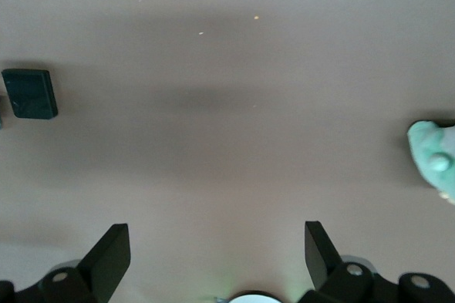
How far am I from the green plush toy, measured at the fingertips? Tell me briefly.
Answer: About 35.3 cm.
